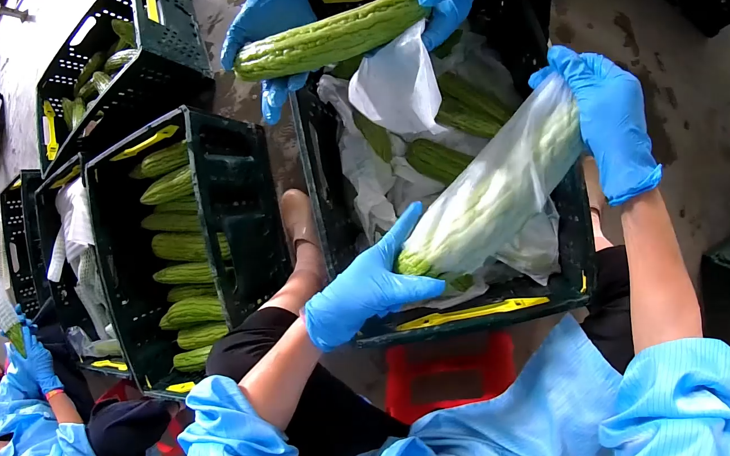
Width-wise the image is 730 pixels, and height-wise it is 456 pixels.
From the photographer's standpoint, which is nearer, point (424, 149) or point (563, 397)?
point (563, 397)

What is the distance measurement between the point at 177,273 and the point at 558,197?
2.848 ft

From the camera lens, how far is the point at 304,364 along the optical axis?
0.35m

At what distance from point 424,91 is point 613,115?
0.16 metres

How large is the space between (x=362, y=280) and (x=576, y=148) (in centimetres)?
24.4

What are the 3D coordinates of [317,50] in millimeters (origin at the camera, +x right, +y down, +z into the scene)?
(-44, -163, 289)

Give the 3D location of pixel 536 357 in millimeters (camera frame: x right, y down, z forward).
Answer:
(226, 173, 398)

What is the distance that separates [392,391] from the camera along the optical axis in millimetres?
661

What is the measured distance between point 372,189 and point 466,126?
0.22 metres

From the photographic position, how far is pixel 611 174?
22.7cm

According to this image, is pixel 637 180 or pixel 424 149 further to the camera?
pixel 424 149

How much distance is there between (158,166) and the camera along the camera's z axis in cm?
68.9

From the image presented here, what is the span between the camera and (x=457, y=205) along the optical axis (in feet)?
1.06

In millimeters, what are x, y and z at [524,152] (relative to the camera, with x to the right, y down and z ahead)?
(136, -64, 269)

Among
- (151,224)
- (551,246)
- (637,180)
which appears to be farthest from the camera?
(151,224)

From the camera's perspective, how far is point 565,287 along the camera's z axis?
498 millimetres

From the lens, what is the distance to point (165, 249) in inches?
31.58

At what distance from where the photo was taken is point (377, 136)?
2.046 feet

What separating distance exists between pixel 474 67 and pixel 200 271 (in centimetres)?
77.3

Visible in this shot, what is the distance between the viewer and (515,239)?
0.58 metres

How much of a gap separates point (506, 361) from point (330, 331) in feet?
1.60

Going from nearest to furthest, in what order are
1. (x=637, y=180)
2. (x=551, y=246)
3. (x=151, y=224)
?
(x=637, y=180) < (x=551, y=246) < (x=151, y=224)
